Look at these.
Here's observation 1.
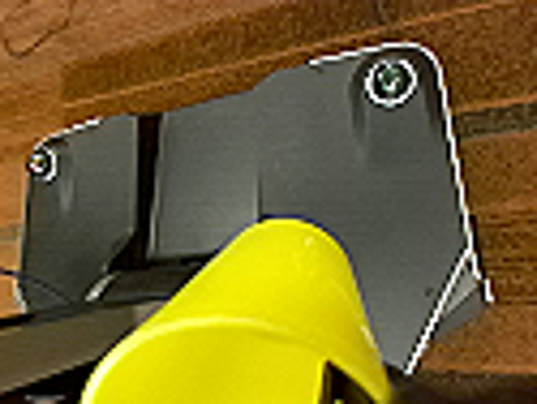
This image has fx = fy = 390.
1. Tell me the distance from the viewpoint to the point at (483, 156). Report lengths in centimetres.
about 60.8 centimeters
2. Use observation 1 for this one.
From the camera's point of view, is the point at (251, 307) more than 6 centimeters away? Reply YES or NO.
YES
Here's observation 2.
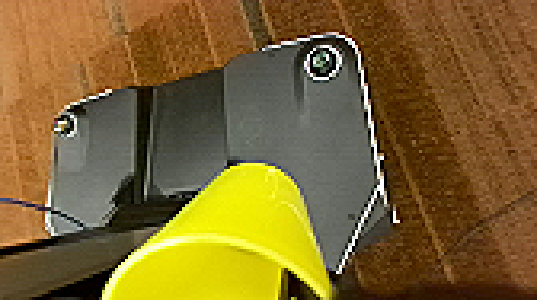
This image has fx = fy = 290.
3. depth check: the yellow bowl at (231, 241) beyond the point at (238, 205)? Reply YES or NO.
NO
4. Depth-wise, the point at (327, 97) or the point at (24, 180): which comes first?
the point at (327, 97)
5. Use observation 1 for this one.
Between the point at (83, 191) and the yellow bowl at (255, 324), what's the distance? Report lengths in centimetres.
about 60.1 centimeters
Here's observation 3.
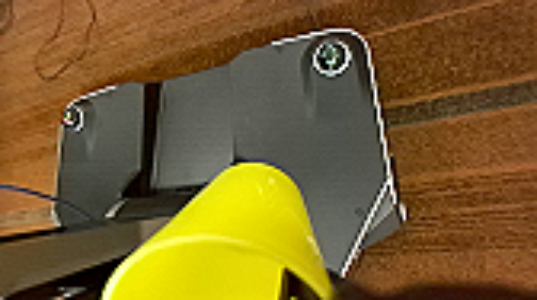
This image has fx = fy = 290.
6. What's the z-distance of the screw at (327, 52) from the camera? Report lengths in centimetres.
about 43.5 centimeters
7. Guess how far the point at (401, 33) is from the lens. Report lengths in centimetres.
about 65.0 centimeters
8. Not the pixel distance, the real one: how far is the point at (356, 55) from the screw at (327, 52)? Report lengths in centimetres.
about 4.2 centimeters
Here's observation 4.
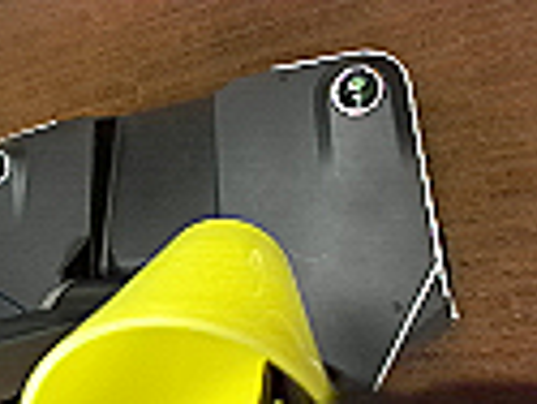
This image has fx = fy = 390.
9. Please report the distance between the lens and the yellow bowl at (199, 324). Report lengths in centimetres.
about 8.8 centimeters
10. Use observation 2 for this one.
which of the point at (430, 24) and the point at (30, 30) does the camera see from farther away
the point at (30, 30)
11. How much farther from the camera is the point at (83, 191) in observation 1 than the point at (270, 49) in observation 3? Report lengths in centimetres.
14.4 centimeters
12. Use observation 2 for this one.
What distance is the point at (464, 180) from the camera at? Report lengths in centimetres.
about 61.5 centimeters
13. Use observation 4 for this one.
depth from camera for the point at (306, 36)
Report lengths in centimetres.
about 65.7 centimeters
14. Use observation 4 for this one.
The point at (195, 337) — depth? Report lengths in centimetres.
about 13.6 centimeters
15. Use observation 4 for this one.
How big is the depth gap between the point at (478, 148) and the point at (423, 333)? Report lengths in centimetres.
about 8.0 centimeters
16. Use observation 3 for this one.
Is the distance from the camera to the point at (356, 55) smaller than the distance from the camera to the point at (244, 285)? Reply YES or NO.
NO
